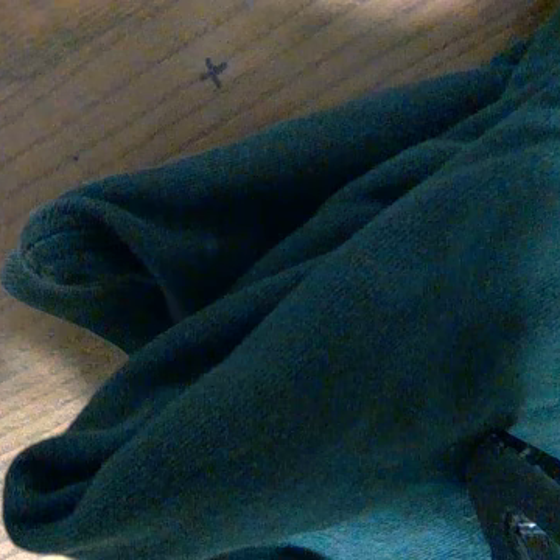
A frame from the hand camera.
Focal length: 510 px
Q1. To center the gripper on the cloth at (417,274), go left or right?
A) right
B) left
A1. A) right

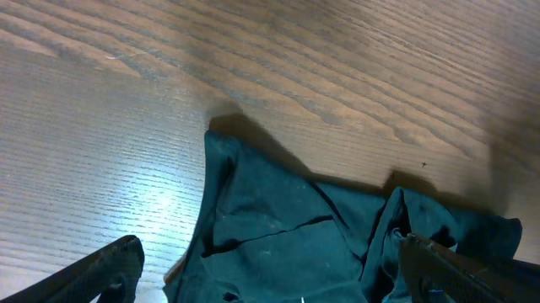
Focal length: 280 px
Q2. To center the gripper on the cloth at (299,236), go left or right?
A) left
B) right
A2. B) right

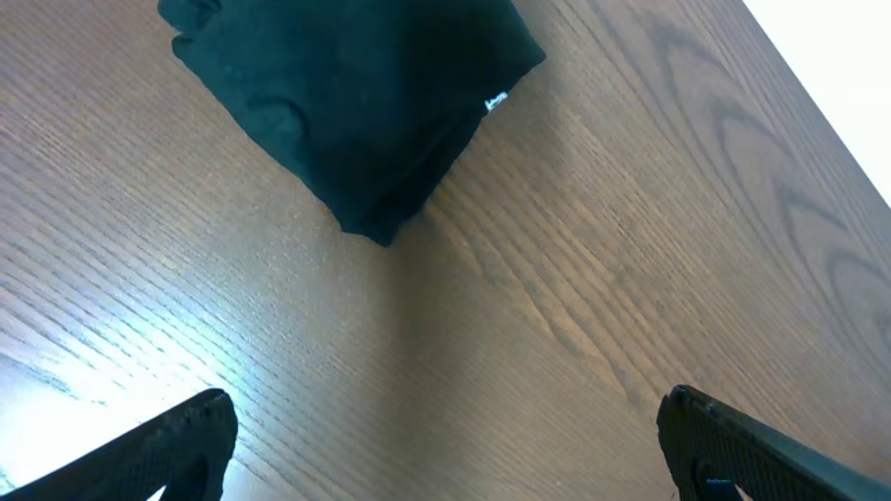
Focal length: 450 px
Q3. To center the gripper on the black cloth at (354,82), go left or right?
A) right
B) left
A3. B) left

